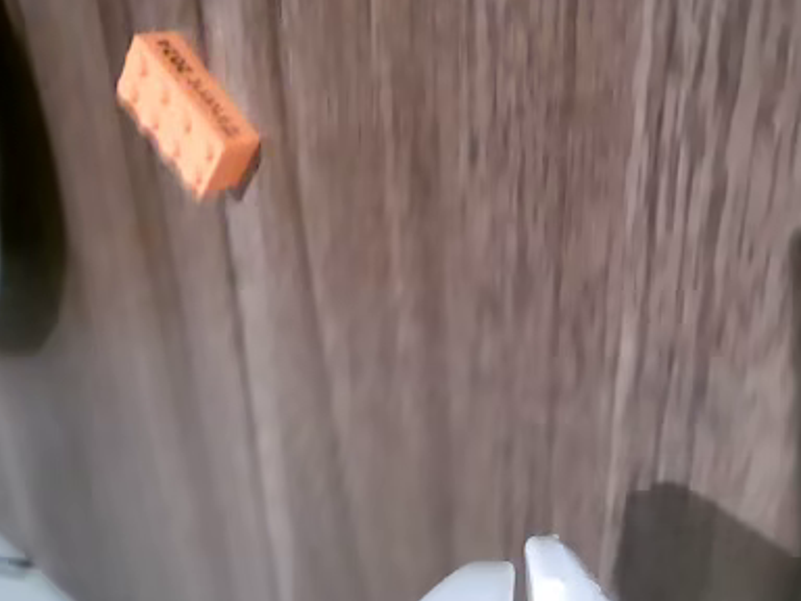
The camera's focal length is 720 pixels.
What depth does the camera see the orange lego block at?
6.7 in.

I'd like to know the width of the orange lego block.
0.8 in.

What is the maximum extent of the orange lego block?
1.6 in.

